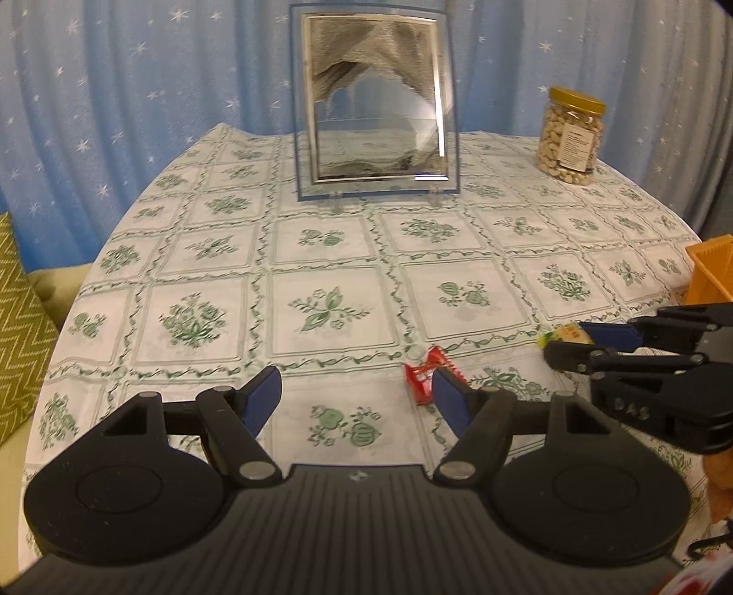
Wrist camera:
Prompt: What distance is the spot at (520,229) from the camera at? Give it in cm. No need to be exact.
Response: Approximately 32cm.

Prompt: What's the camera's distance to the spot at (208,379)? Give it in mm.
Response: Approximately 192mm.

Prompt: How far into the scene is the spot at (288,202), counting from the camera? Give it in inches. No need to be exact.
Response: Approximately 14in.

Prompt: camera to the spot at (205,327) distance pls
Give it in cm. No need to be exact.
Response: Approximately 22cm.

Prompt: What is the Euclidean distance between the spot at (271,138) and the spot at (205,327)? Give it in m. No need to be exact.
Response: Approximately 0.42m.

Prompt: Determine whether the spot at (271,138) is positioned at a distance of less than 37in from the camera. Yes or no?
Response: Yes.

